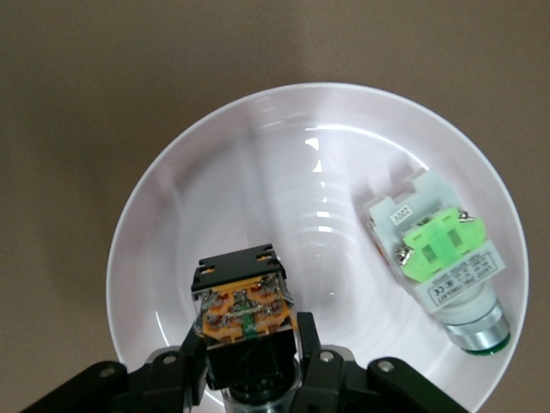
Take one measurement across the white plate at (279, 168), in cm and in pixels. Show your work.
True size: about 17.3 cm
Opposite edges: (123, 212), (526, 261)
Apparent size = sqrt((526 - 123)^2 + (261 - 212)^2) = 406 px
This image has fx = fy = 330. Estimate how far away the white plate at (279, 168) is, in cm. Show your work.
Depth = focal length * true size / apparent size = 330 * 17.3 / 406 = 14.1 cm
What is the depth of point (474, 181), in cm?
14.2
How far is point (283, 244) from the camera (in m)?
0.157
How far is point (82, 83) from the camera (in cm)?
14.2
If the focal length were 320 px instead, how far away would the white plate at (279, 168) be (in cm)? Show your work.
Depth = focal length * true size / apparent size = 320 * 17.3 / 406 = 13.6 cm
